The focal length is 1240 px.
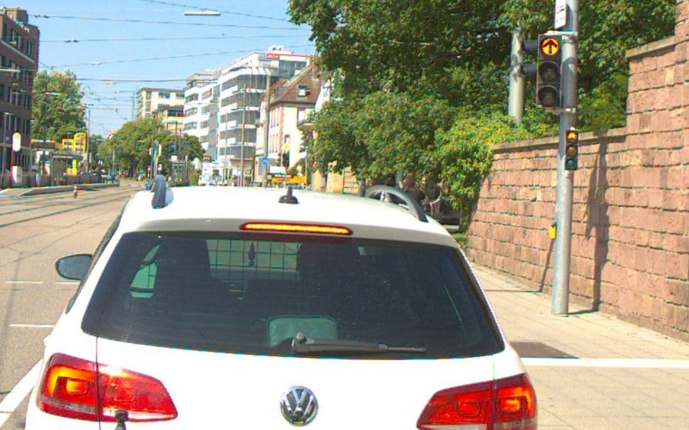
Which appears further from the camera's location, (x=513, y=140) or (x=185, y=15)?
(x=185, y=15)

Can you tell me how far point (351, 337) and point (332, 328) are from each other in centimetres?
11

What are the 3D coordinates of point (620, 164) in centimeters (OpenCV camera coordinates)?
(326, -58, 1507)

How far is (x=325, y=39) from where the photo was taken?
2844 cm

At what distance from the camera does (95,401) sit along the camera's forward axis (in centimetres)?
369

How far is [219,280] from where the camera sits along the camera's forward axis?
3.86 m

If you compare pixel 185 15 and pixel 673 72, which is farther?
pixel 185 15

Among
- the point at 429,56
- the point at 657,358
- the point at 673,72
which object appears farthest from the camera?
the point at 429,56

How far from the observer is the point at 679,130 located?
42.6ft

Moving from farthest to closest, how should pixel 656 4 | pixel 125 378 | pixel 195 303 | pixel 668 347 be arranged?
pixel 656 4
pixel 668 347
pixel 125 378
pixel 195 303

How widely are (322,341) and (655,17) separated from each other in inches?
724

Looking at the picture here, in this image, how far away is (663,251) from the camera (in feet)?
44.1

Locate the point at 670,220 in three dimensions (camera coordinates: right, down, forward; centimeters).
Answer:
(333, 5, 1307)

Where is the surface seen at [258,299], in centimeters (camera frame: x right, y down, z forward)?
(-27, 25, 387)

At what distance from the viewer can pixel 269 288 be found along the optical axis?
383cm

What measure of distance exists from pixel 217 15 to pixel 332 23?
1202 inches

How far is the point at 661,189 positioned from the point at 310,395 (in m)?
10.5

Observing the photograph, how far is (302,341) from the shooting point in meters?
3.65

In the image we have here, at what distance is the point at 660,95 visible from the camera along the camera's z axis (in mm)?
13601

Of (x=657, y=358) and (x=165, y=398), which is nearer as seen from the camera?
(x=165, y=398)

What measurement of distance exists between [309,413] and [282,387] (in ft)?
0.40

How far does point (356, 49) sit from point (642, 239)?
53.2ft

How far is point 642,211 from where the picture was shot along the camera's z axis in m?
14.1
